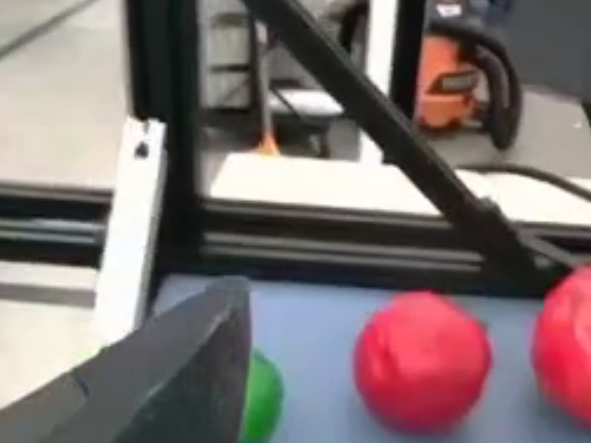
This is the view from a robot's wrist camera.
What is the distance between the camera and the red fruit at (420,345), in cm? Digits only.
35.4
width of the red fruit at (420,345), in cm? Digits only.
6.2
